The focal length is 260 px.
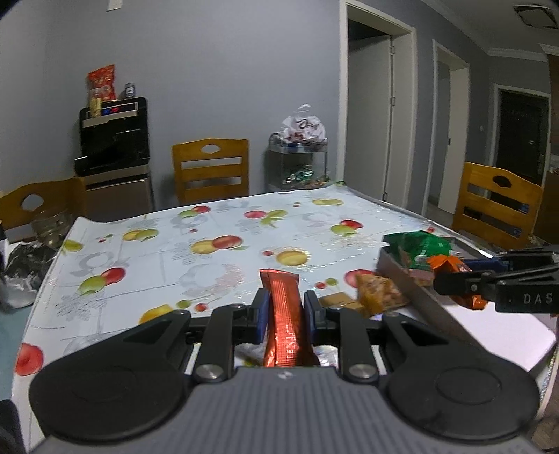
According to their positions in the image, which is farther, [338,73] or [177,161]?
[338,73]

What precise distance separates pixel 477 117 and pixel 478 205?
2.799 m

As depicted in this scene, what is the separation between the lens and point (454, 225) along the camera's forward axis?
106.8 cm

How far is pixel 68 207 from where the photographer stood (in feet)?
1.751

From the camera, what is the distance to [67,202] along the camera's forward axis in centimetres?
53.0

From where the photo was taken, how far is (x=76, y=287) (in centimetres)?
33.2

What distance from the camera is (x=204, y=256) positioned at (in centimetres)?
45.0

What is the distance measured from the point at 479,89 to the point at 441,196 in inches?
67.76

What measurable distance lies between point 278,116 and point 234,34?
2.061 ft

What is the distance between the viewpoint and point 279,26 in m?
1.292

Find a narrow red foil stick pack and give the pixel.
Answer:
[284, 314]

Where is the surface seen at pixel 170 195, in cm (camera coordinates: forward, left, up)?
(143.7, 67.7, 23.1)

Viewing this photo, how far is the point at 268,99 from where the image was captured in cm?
147.6

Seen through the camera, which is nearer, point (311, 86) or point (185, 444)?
point (185, 444)

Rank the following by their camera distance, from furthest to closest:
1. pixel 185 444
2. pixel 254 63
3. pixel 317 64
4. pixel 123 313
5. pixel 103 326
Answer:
pixel 317 64
pixel 254 63
pixel 123 313
pixel 103 326
pixel 185 444

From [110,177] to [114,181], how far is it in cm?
2.8

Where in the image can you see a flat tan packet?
[335, 300]

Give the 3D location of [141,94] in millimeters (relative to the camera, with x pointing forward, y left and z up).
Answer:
(1135, 794, 779)

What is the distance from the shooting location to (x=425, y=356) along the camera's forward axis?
6.2 centimetres
